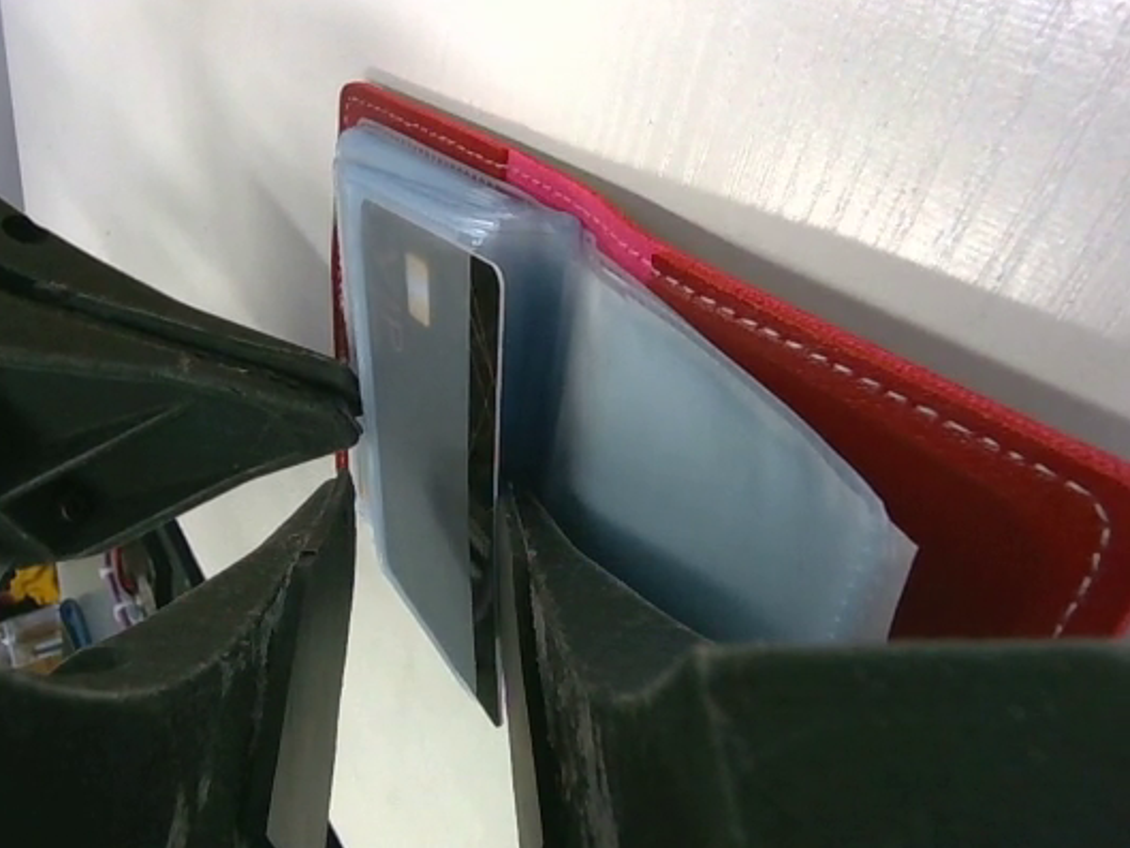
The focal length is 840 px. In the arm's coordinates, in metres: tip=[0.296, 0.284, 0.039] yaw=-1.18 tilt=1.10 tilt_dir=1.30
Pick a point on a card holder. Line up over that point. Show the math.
Card holder: at (1017, 511)
Where the gripper would land: (440, 492)
Gap right in the picture ≈ 0.086 m
Gap up in the picture ≈ 0.025 m, after correcting for the viewing angle (in raw pixels, the point is below the landing spot)
Picture right, in the arm's axes = (cos(yaw), sin(yaw)) = (cos(-1.18), sin(-1.18)) = (0.381, -0.925)
Picture up, in the arm's axes = (-sin(yaw), cos(yaw)) = (0.925, 0.381)
Move = gap right * picture right + gap up * picture up = 0.086 * (0.381, -0.925) + 0.025 * (0.925, 0.381) = (0.056, -0.070) m
Target = tip + move = (0.296, 0.284) + (0.056, -0.070) = (0.352, 0.214) m
Distance to move = sqrt(0.056^2 + (-0.070)^2) = 0.090 m
Already lined up (within 0.02 m)? 0.090 >= 0.02, so no
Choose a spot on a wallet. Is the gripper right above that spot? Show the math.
Wallet: at (885, 500)
Where the gripper would land: (440, 492)
Gap right in the picture ≈ 0.073 m
Gap up in the picture ≈ 0.023 m
Picture right, in the arm's axes = (cos(yaw), sin(yaw)) = (cos(-1.18), sin(-1.18)) = (0.381, -0.925)
Picture up, in the arm's axes = (-sin(yaw), cos(yaw)) = (0.925, 0.381)
Move = gap right * picture right + gap up * picture up = 0.073 * (0.381, -0.925) + 0.023 * (0.925, 0.381) = (0.049, -0.059) m
Target = tip + move = (0.296, 0.284) + (0.049, -0.059) = (0.345, 0.225) m
Distance to move = sqrt(0.049^2 + (-0.059)^2) = 0.077 m
Lined up (within 0.02 m)? 0.077 >= 0.02, so no
